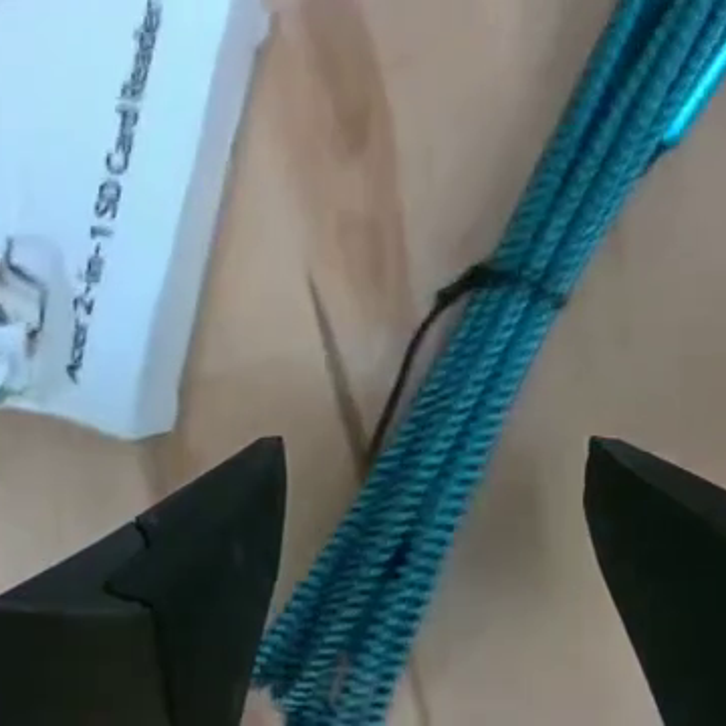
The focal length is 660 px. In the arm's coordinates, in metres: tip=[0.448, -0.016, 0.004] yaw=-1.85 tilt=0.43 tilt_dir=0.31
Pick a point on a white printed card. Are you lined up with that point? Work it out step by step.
White printed card: pixel (9, 184)
Where the gripper would land: (448, 470)
Offset right in the picture ≈ -0.079 m
Offset up in the picture ≈ 0.049 m
Picture right, in the arm's axes = (cos(yaw), sin(yaw)) = (cos(-1.85), sin(-1.85)) = (-0.276, -0.961)
Picture up, in the arm's axes = (-sin(yaw), cos(yaw)) = (0.961, -0.276)
Move = offset right * picture right + offset up * picture up = -0.079 * (-0.276, -0.961) + 0.049 * (0.961, -0.276) = (0.069, 0.062) m
Target = tip + move = (0.448, -0.016) + (0.069, 0.062) = (0.517, 0.046) m
Length of the move = sqrt(0.069^2 + 0.062^2) = 0.093 m
Lined up (within 0.02 m)? 0.093 >= 0.02, so no
